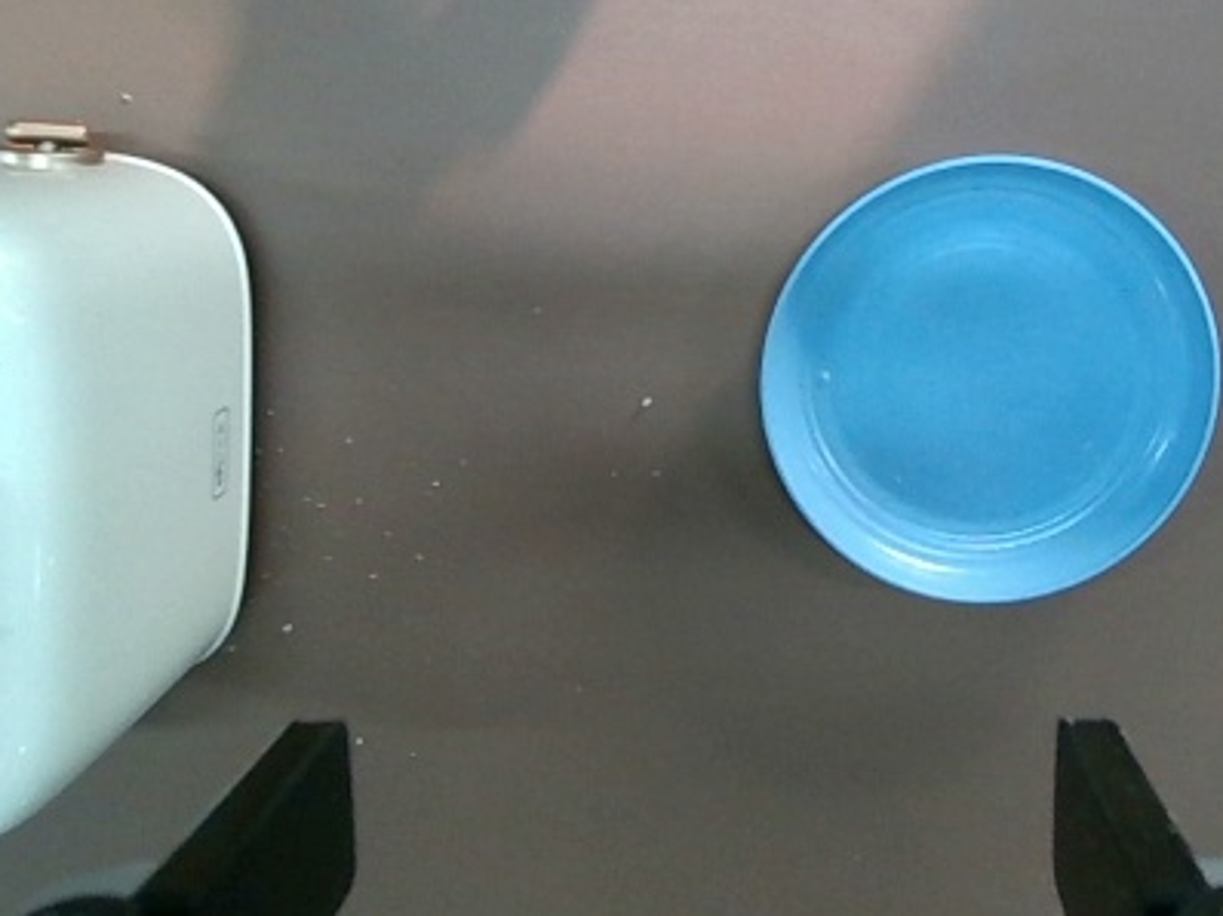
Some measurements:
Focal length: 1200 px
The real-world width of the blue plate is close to twenty centimetres.
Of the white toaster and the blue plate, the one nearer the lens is the white toaster.
